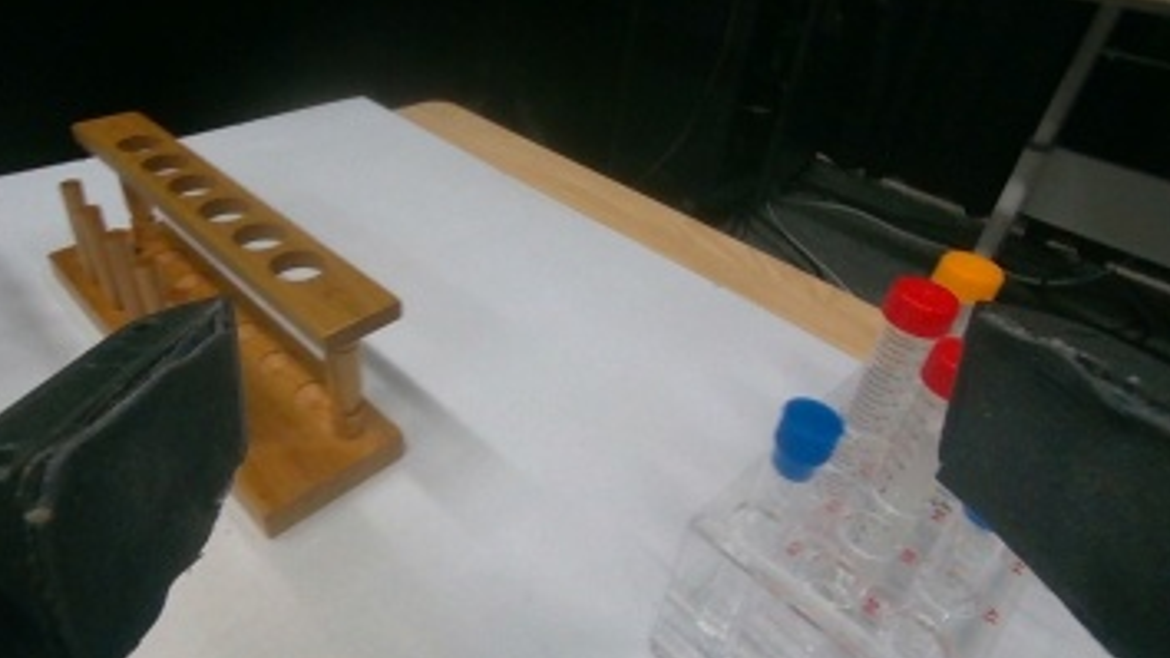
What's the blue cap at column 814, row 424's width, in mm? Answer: 15 mm
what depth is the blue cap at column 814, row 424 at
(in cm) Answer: 19.2 cm
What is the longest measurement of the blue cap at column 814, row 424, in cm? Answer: 2.1 cm
